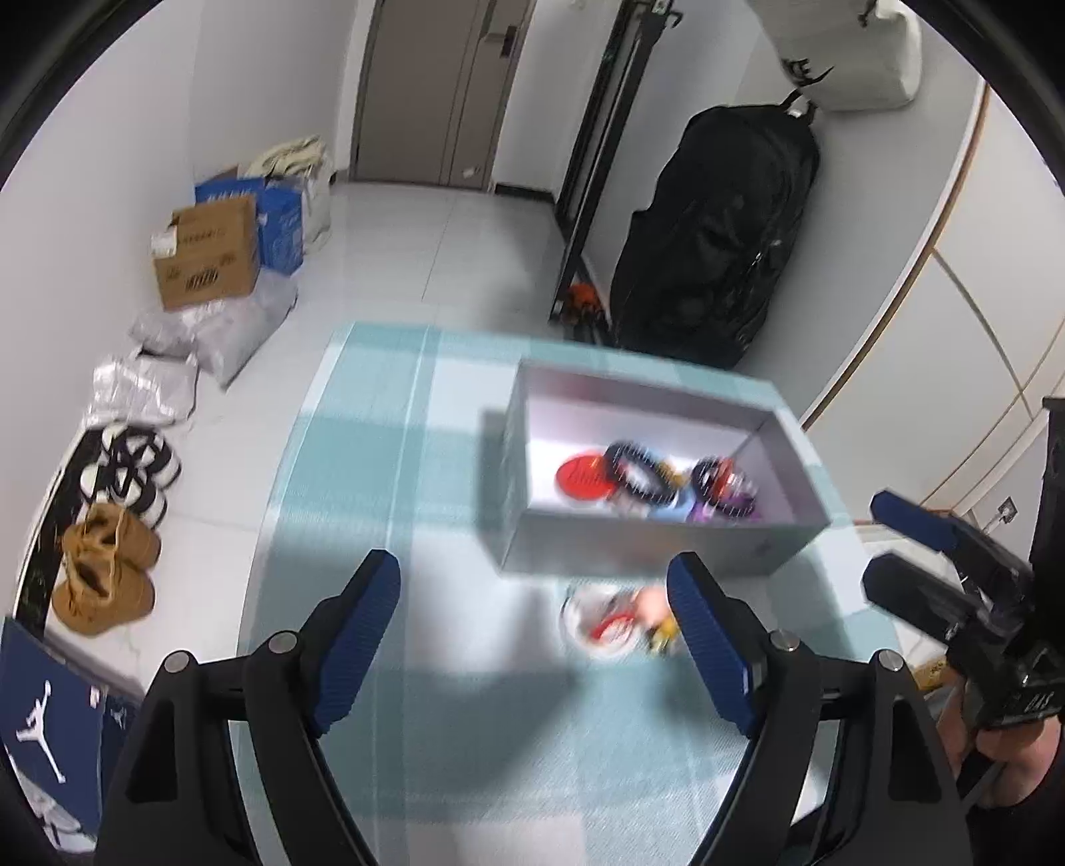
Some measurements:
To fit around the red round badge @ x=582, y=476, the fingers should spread 2.8 cm.
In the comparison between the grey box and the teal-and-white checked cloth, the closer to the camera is the teal-and-white checked cloth.
